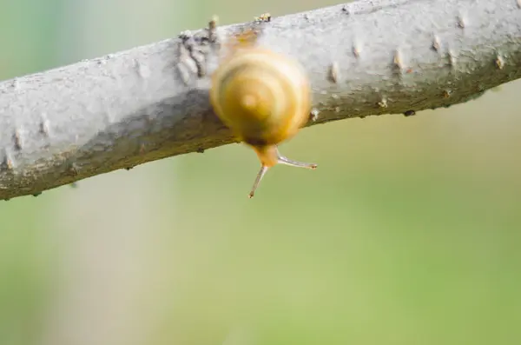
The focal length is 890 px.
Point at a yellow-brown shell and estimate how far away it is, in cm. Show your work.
Position in the image: (260, 96)
Opposite edges: (217, 69), (304, 123)
Apparent size = sqrt((304 - 217)^2 + (123 - 69)^2) = 102 px
Real size ≈ 1.9 cm
Distance from the camera = focal length * real size / apparent size = 890 * 1.9 / 102 = 16.6 cm
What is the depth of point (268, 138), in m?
0.174
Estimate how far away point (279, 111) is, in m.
0.168
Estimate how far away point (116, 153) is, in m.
0.175
